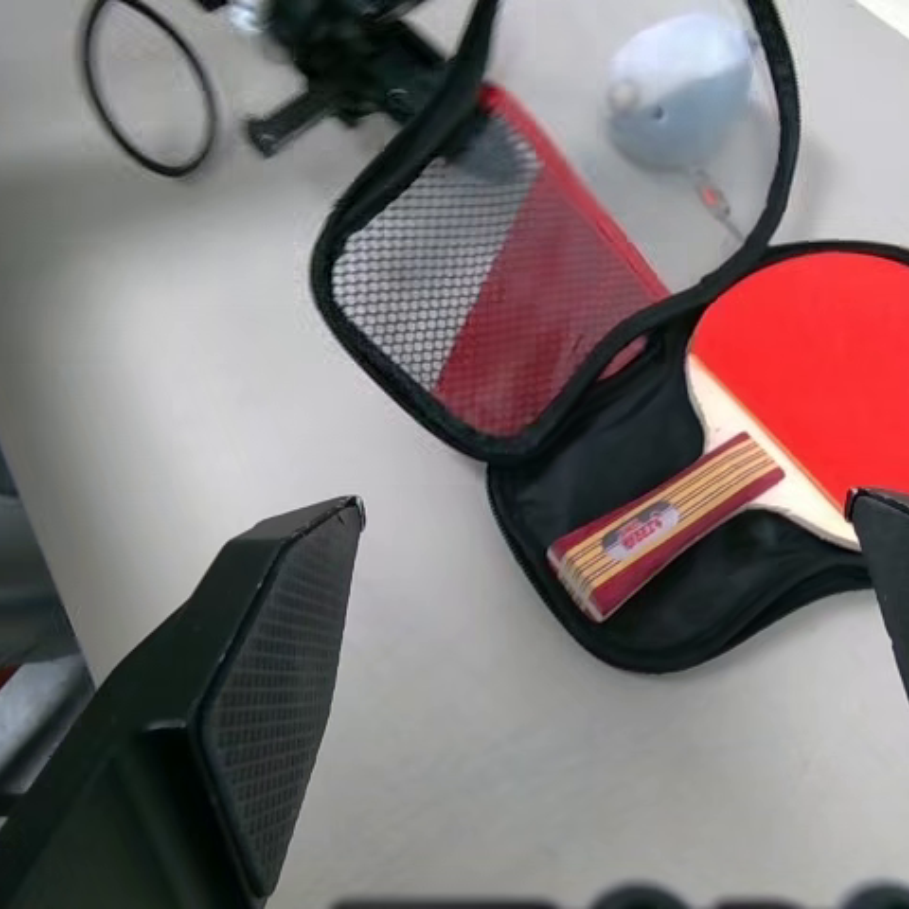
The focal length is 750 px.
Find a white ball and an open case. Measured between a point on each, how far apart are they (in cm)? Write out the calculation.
White ball: pixel (688, 97), depth ~ 36.5 cm
Open case: pixel (650, 605), depth ~ 27.8 cm
Difference across the image ~ 23.4 cm
Depth difference = 36.5 - 27.8 = 8.7 cm
Straight-line distance = sqrt(difference across the image**2 + depth difference**2) = sqrt(23.4**2 + 8.7**2) = 25.0 cm
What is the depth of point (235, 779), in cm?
6.4
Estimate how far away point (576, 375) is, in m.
0.305
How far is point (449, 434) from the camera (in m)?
0.284
